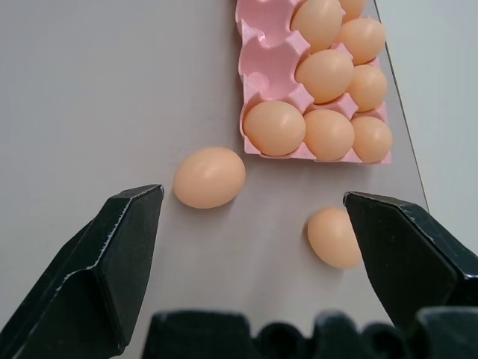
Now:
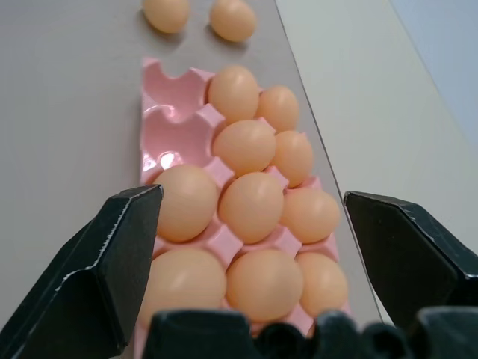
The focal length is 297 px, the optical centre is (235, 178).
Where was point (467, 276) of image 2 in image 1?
on the gripper
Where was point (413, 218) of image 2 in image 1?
on the gripper
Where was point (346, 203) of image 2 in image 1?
on the gripper
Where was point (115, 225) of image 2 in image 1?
on the gripper
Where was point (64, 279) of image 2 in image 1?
on the gripper
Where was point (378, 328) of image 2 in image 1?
on the gripper
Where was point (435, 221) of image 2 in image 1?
on the gripper
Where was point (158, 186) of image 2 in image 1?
on the gripper
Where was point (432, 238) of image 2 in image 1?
on the gripper
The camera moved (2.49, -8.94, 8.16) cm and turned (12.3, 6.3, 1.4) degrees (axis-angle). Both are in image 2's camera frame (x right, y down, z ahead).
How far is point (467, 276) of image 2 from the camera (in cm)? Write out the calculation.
In image 1: it moves with the camera, so can't triangulate
Depth ≈ 5.8 cm
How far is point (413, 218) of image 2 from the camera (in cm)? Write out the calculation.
In image 1: it moves with the camera, so can't triangulate
Depth ≈ 6.9 cm
